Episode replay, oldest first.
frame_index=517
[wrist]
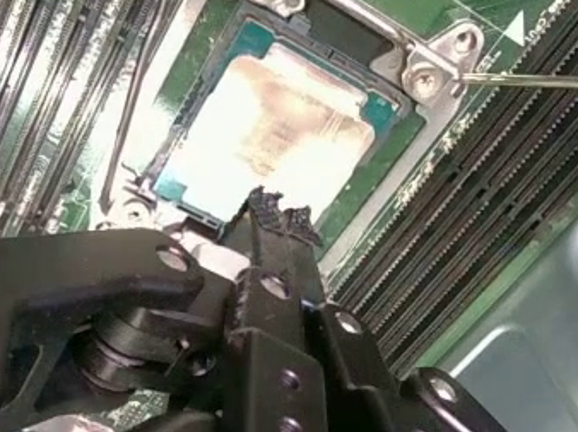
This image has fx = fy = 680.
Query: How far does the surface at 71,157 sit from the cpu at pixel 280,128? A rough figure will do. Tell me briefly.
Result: It's about 0.06 m.
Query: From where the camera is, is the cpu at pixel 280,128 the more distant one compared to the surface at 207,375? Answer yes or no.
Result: yes
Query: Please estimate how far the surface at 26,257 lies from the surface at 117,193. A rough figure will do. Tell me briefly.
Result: ~0.10 m
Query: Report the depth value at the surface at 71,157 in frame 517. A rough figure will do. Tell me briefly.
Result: About 0.18 m.
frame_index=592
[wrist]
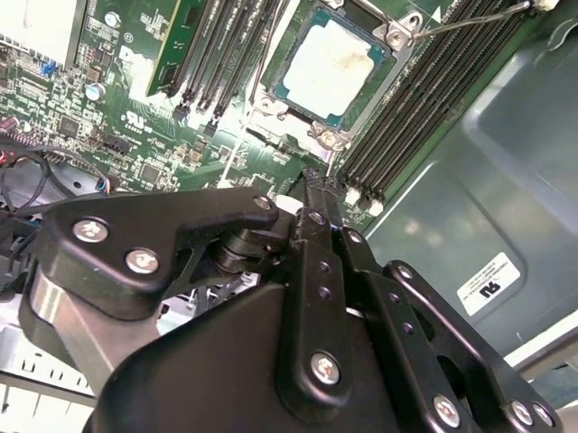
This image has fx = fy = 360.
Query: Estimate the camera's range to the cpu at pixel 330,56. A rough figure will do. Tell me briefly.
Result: 0.20 m, roughly.
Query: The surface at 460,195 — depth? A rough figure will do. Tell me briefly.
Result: 0.20 m from the camera.
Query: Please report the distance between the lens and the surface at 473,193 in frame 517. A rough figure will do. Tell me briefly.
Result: The depth is 0.20 m.
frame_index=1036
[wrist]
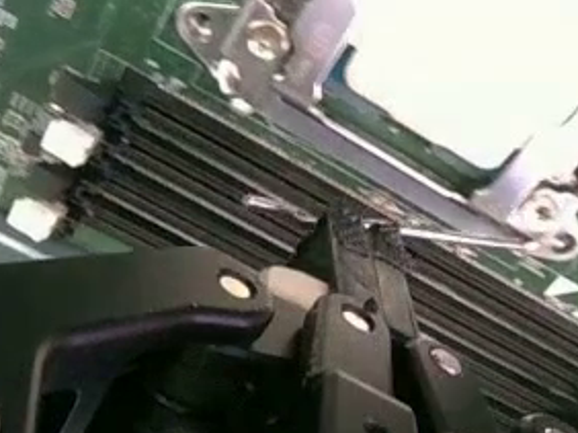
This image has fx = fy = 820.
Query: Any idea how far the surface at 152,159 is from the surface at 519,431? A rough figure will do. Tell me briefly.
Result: Estimated: 0.10 m.
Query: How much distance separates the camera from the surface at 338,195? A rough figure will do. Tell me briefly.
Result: Estimated at 0.18 m.
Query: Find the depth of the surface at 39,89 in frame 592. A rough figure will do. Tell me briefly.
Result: Close to 0.22 m.
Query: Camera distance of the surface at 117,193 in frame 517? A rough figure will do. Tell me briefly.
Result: Looks like 0.19 m.
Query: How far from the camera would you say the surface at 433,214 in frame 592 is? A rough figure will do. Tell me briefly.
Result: I'd say 0.22 m.
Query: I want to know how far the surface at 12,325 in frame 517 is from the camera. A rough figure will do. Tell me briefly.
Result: I'd say 0.08 m.
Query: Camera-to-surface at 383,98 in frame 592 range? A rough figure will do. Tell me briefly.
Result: Around 0.22 m.
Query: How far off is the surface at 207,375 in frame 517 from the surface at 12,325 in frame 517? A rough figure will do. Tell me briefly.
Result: That's roughly 0.04 m.
